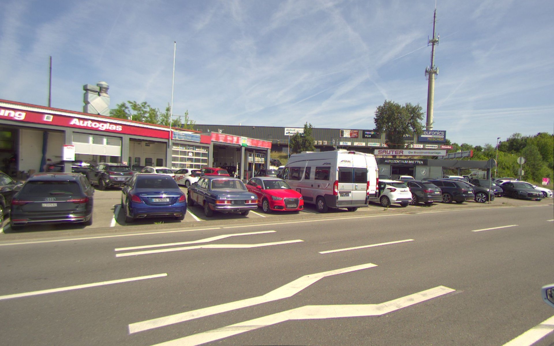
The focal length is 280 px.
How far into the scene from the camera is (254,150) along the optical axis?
126 ft

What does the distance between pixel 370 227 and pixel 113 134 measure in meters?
21.1

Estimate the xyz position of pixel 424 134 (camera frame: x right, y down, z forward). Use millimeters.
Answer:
(39690, -10743, 77604)

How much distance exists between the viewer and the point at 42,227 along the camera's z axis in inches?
277

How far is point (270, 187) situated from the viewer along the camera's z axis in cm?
1210

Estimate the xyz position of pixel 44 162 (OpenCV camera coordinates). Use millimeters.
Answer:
(-17245, -916, 20840)

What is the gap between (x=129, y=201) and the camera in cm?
826

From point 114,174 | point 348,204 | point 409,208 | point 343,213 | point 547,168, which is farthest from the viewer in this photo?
point 547,168

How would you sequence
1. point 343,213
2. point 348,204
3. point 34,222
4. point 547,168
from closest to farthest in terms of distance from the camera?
point 34,222
point 343,213
point 348,204
point 547,168

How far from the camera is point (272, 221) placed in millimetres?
9219

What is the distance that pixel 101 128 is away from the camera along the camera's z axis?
69.2ft

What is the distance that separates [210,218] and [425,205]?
1125 cm

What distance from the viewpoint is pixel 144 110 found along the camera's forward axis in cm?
4312

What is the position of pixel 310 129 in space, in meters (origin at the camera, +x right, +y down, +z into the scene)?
(7.88, -10.99, 70.41)

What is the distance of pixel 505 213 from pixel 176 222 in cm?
1426

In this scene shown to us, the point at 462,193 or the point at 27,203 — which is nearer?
the point at 27,203

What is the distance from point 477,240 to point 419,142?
76.8m

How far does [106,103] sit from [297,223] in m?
32.8

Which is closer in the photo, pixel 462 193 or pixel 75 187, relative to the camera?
pixel 75 187

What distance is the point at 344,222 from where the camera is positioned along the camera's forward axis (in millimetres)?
9168

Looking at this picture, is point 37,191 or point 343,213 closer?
point 37,191

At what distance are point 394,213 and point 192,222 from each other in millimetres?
8140

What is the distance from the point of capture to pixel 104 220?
856 centimetres
